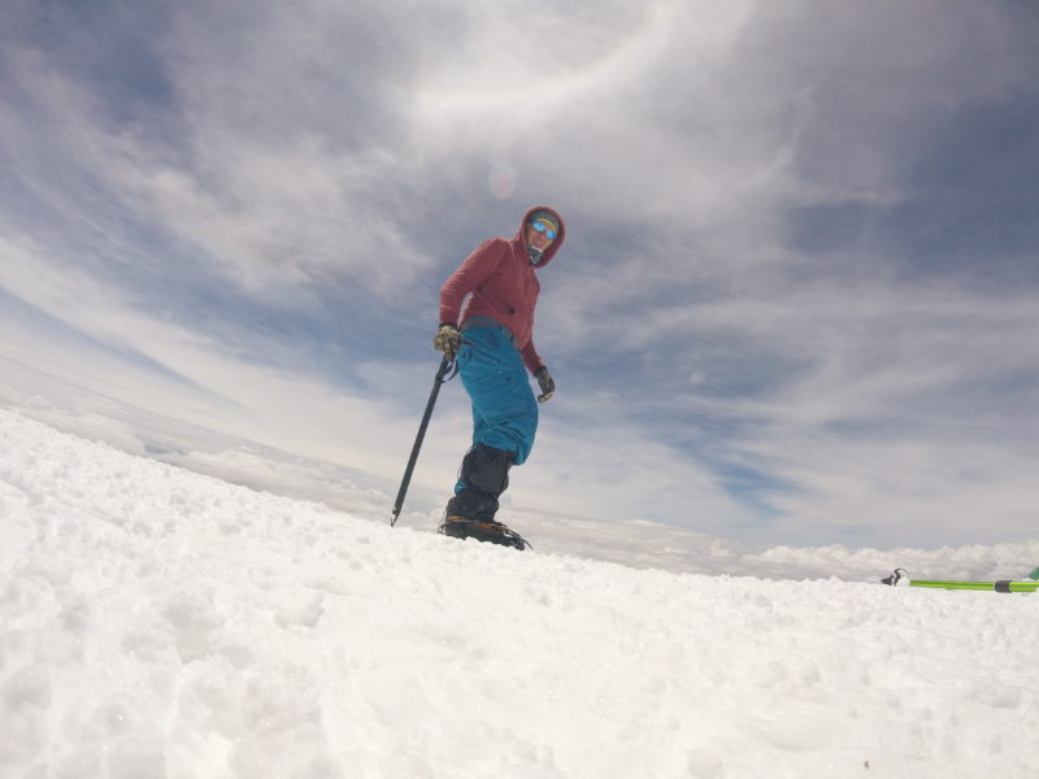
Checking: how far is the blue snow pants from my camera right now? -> About 10.1 feet.
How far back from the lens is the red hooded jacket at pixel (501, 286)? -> About 10.8 feet.
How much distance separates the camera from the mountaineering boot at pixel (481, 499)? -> About 9.9 feet.
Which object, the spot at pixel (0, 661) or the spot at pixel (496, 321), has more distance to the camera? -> The spot at pixel (496, 321).
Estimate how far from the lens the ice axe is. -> About 11.2 feet.
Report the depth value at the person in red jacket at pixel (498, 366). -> About 10.2 feet.
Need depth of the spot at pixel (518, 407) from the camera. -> About 10.1 feet.
